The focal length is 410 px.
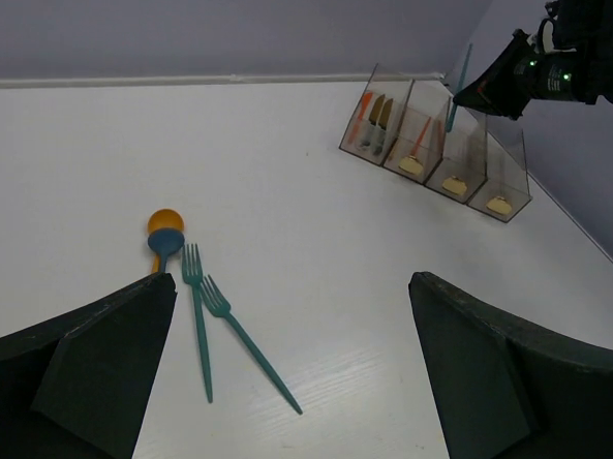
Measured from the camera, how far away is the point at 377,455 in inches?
15.56

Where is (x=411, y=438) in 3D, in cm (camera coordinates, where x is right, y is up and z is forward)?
(11.0, -21.8, 41.4)

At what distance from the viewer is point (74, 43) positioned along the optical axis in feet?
2.010

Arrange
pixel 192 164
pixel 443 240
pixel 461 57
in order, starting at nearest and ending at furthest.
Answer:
1. pixel 192 164
2. pixel 443 240
3. pixel 461 57

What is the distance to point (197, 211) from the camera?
20.62 inches

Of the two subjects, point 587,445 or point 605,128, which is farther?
point 605,128

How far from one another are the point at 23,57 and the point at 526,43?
0.708m

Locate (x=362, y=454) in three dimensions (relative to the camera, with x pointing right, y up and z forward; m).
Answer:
(0.055, -0.222, 0.392)

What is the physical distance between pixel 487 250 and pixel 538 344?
1.973 ft

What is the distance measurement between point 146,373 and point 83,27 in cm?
65.0

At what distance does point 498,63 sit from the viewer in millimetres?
546

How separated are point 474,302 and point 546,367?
42mm

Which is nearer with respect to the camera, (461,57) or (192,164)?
(192,164)

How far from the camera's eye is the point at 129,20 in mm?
617

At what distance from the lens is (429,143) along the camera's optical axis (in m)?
0.775

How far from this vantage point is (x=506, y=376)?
8.0 cm

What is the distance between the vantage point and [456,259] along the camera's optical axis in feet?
1.961

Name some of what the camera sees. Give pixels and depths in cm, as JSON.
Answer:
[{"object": "orange-bowled spoon", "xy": [164, 225], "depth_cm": 48.0}]
